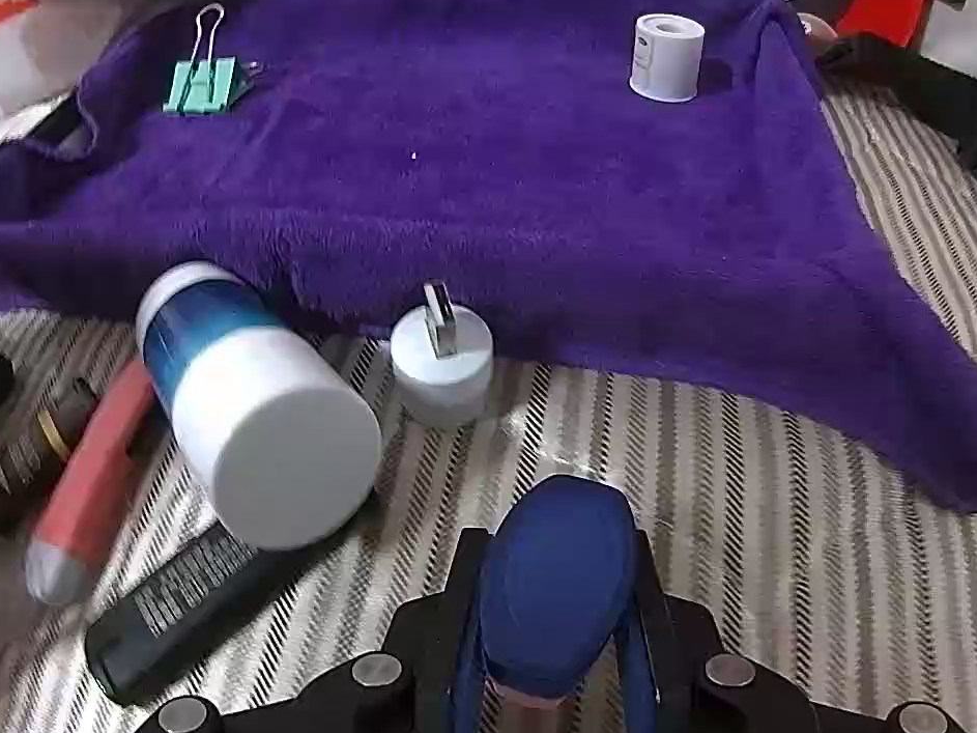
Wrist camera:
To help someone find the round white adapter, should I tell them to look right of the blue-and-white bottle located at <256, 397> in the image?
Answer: Yes
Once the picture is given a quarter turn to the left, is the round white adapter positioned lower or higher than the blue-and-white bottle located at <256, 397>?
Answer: Higher
